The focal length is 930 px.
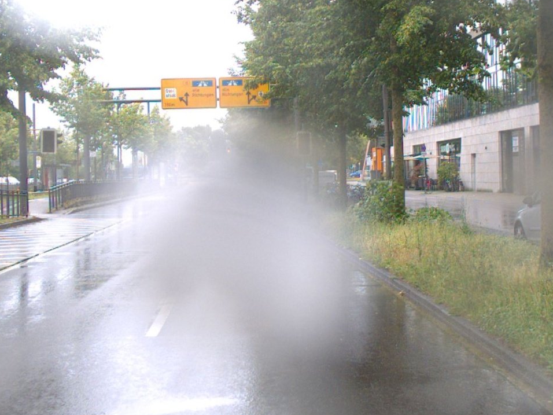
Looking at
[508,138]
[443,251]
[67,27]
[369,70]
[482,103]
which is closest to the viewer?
[443,251]

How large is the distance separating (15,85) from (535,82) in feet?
67.9

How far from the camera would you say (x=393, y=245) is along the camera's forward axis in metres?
16.2

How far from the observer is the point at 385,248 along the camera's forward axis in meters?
16.4

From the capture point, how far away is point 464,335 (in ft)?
30.9

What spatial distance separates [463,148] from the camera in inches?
2621

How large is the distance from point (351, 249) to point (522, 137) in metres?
35.1

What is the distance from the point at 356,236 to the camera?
19092 mm

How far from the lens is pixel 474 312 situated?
9.50 meters

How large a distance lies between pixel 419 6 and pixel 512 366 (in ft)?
43.1

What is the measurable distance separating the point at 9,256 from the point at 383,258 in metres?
8.00

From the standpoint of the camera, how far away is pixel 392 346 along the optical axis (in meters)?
8.34

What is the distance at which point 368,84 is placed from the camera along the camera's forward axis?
23699 millimetres

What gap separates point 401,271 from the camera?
13809 millimetres

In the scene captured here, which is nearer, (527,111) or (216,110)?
(527,111)

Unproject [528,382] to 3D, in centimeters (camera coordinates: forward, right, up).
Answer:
(684, 185, -122)

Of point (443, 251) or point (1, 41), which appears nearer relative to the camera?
point (443, 251)

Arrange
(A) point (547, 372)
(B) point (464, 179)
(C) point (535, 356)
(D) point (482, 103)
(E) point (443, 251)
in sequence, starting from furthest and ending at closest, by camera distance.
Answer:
(B) point (464, 179) > (D) point (482, 103) > (E) point (443, 251) > (C) point (535, 356) > (A) point (547, 372)

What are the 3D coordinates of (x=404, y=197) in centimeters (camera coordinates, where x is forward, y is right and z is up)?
(2100, 289, 21)

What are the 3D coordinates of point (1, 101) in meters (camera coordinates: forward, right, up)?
(28.26, -8.27, 3.05)

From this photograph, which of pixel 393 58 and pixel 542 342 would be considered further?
pixel 393 58

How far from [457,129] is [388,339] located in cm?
6111

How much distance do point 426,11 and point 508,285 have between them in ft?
33.8
